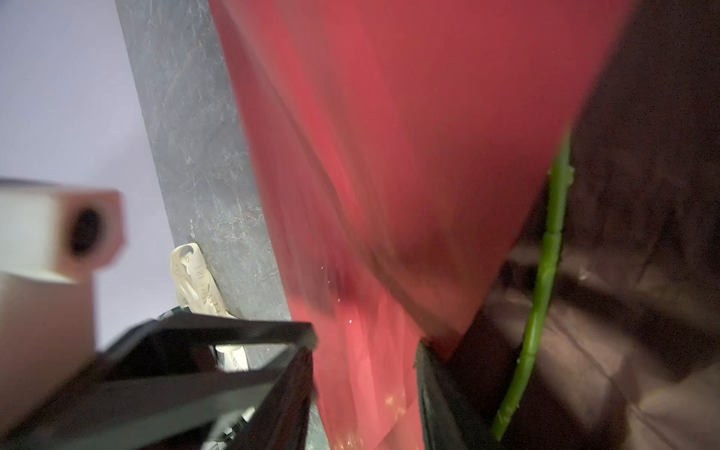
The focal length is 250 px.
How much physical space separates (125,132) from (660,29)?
0.698m

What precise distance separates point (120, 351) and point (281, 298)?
140 millimetres

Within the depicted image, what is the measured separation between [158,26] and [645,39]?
455mm

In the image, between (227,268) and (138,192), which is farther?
(138,192)

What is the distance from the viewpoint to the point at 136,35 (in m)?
0.390

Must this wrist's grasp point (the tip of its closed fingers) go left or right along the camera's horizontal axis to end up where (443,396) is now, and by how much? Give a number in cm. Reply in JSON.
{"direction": "right", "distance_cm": 2.2}

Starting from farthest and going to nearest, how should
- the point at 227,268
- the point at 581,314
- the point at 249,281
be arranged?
the point at 227,268 > the point at 249,281 > the point at 581,314

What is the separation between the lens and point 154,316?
21.72 inches

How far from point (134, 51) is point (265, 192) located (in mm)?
425

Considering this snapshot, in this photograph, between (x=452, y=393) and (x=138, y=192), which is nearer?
(x=452, y=393)

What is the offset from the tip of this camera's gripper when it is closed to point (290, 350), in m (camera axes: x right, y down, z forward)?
(-0.039, 0.018, 0.043)

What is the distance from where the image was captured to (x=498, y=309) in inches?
4.37

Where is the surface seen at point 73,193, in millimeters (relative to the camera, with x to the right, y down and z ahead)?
(-109, -8, 95)

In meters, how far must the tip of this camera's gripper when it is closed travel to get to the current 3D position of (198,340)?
0.092

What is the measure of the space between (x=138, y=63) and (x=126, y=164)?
7.40 inches

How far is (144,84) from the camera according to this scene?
0.416m

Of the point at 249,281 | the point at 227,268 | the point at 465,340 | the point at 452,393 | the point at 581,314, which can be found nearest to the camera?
the point at 452,393

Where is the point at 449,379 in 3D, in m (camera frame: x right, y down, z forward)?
(0.025, 0.045, 0.074)

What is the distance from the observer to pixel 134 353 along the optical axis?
0.117m

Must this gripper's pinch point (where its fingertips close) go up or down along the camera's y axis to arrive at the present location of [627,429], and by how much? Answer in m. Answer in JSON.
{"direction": "down", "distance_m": 0.022}

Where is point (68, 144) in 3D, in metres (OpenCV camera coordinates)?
(-0.518, -0.117, 0.441)

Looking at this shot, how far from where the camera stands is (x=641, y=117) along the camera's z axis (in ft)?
0.240

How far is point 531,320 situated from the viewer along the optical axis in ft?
0.336

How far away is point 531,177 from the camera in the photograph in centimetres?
9.3

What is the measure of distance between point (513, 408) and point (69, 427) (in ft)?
0.543

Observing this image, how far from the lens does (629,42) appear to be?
71 millimetres

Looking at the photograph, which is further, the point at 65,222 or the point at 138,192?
the point at 138,192
